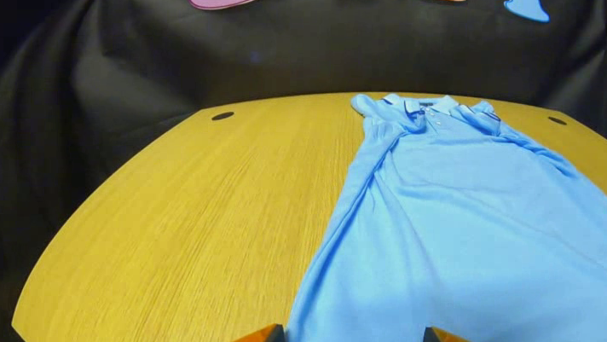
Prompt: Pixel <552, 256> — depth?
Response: Approx. 5.4 inches

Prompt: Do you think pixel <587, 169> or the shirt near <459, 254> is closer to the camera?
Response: The shirt near <459, 254>

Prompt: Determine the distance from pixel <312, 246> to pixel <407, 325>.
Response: Approx. 3.9 inches

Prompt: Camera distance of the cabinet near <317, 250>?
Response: I can't answer that: there isn't a cabinet in the photo.

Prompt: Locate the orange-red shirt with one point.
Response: I can't tell, because I don't see any orange-red shirt.

